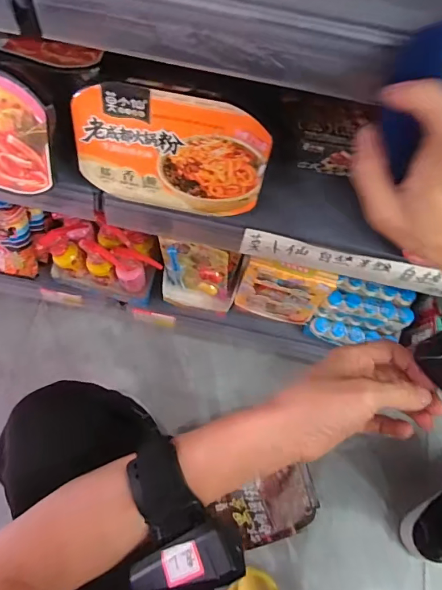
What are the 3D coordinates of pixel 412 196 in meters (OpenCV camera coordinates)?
(0.113, -0.060, 0.251)

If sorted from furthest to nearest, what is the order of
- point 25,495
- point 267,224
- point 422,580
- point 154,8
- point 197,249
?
1. point 422,580
2. point 197,249
3. point 267,224
4. point 25,495
5. point 154,8

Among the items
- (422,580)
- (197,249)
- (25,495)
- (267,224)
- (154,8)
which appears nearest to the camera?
(154,8)

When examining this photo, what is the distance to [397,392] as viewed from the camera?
27.8cm

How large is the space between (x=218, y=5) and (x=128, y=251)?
1.278 feet

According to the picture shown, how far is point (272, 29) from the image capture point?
233 millimetres

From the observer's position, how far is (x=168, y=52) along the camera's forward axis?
24.8 centimetres

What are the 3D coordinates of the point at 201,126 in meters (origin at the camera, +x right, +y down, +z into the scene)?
(-0.019, -0.157, 0.373)

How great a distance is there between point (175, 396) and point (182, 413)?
3.3 cm

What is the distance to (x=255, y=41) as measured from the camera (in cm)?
23.8

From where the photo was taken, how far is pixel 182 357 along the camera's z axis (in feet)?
2.550

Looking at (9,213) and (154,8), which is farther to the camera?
(9,213)

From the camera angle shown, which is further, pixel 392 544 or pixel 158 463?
pixel 392 544

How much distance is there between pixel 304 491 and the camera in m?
0.657

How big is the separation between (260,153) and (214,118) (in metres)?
0.055

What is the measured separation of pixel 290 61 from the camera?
0.244 meters

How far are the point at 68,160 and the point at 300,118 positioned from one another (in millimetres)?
247

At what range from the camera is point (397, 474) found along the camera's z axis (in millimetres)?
765

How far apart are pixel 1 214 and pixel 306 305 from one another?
1.525 ft

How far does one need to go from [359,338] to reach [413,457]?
288 millimetres

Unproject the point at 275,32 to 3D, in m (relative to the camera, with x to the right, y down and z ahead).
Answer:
(0.031, -0.152, 0.233)

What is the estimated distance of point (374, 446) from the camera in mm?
771

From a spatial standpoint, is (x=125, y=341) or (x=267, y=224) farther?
(x=125, y=341)
